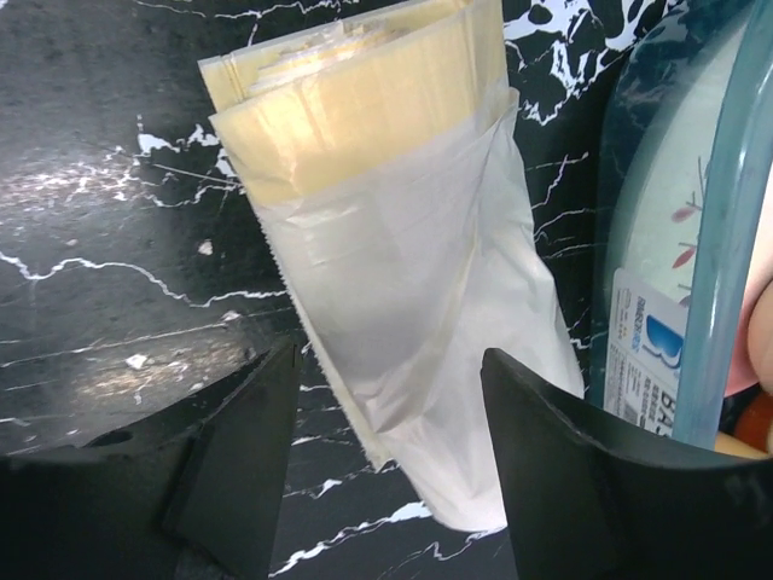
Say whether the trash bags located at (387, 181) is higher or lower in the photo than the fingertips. higher
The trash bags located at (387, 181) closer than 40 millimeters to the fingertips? no
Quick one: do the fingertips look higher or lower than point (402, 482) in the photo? higher
